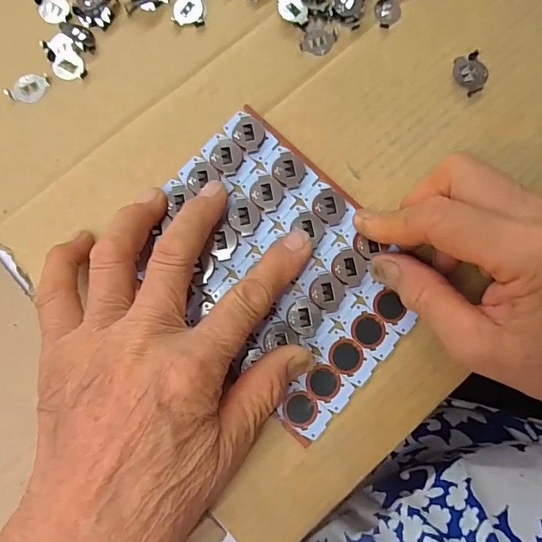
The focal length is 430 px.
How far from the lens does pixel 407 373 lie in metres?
0.23

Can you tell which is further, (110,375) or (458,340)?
(458,340)

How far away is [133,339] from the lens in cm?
17.5

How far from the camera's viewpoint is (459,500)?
9.26 inches

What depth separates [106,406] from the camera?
0.17 m

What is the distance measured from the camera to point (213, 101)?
0.790 ft

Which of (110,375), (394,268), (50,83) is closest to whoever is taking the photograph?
(110,375)

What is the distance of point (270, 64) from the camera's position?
9.63 inches

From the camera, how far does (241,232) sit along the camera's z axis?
0.23 metres

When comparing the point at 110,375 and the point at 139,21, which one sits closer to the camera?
the point at 110,375

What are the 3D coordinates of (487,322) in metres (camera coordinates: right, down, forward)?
(0.095, 0.023, 0.187)

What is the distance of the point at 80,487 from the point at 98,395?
32 millimetres

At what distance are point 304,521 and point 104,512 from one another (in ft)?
0.35

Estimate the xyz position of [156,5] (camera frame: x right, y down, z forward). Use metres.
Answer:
(-0.067, -0.156, 0.250)

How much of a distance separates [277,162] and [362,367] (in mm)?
120

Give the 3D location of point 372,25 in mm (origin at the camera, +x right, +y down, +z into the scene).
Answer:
(60, -145, 251)

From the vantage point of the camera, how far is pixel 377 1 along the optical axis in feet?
0.83

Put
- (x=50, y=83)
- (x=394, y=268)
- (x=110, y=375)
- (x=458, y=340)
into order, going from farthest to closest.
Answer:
(x=50, y=83) > (x=394, y=268) > (x=458, y=340) > (x=110, y=375)

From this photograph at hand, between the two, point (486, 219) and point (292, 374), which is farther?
point (292, 374)

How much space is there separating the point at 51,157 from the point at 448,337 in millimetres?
226

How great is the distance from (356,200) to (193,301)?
0.343ft

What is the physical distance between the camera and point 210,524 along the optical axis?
8.46 inches

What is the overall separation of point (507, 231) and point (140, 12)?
0.756ft
